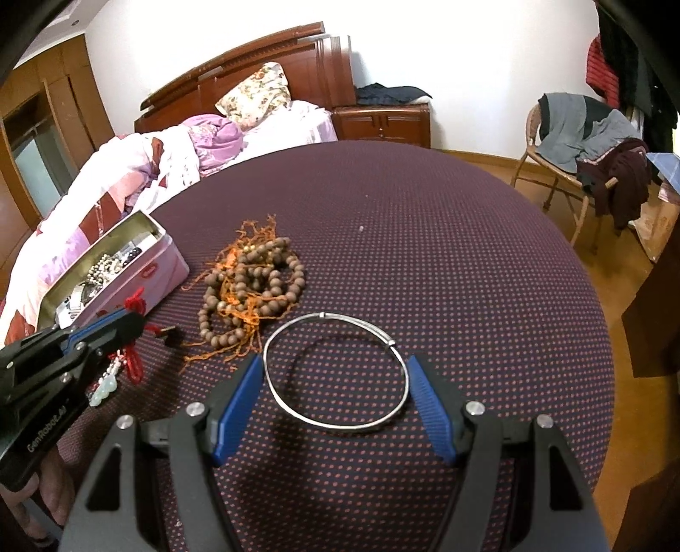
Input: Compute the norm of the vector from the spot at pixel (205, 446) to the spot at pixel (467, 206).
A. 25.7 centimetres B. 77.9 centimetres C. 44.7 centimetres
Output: A
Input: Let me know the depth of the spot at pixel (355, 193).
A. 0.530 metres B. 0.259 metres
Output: B
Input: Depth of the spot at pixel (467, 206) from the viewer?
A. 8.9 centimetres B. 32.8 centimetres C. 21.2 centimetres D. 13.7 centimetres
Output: C
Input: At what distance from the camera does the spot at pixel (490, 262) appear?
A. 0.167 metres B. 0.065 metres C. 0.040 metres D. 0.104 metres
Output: A
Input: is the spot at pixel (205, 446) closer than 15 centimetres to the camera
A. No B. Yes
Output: B
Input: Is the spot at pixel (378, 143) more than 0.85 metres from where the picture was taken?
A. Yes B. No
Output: B
